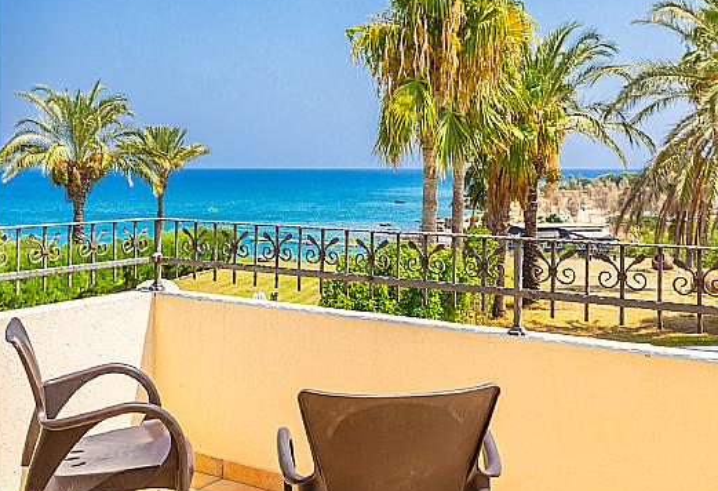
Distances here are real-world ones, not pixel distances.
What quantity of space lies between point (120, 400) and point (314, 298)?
9228mm

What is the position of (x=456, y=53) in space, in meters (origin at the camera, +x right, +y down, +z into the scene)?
(1.41, -2.77, 12.21)

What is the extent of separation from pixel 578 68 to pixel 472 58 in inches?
137

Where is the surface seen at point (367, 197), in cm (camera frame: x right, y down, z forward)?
(43, -251, 4457)

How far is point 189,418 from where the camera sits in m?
3.51

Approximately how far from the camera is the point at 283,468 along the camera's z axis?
1.93m

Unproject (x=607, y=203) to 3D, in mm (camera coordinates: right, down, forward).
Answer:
(7997, -1358, 27480)

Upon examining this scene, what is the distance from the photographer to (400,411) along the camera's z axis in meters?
1.81

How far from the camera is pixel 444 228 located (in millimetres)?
20832

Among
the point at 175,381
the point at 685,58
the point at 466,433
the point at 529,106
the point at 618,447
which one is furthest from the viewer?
the point at 529,106

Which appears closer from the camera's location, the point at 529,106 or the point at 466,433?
the point at 466,433

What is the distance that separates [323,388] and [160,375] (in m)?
0.83

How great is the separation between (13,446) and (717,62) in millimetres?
9755

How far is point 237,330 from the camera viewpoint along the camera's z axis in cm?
335

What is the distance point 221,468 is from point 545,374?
1.44m

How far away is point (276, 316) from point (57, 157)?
1609cm

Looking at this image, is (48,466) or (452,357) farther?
(452,357)

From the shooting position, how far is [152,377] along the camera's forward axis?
11.7 ft

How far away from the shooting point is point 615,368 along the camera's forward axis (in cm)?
260

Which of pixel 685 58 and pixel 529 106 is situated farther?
pixel 529 106

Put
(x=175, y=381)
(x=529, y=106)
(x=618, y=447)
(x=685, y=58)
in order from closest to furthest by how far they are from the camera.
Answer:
1. (x=618, y=447)
2. (x=175, y=381)
3. (x=685, y=58)
4. (x=529, y=106)

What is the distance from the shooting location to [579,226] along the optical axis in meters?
24.3

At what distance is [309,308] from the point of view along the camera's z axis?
3.19 m
